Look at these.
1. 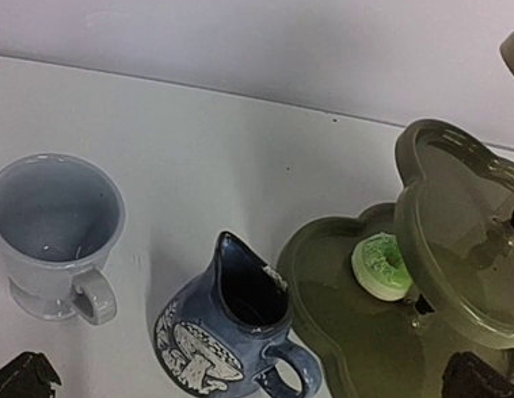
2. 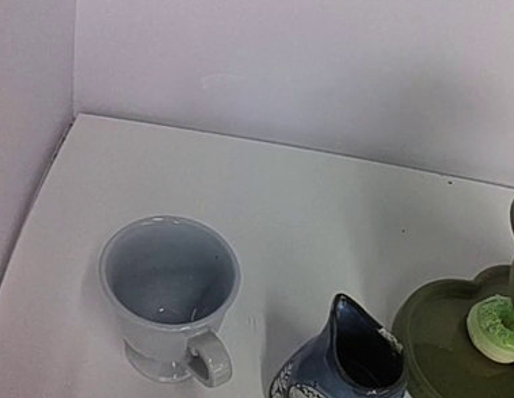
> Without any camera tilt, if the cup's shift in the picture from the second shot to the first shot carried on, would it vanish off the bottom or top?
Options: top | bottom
top
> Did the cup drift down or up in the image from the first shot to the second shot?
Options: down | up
down
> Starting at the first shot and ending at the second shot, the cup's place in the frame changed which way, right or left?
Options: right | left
right
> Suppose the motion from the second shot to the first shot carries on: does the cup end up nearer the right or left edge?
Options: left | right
left
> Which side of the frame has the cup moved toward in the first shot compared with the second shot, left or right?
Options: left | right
left
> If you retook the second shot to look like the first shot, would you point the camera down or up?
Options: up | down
down
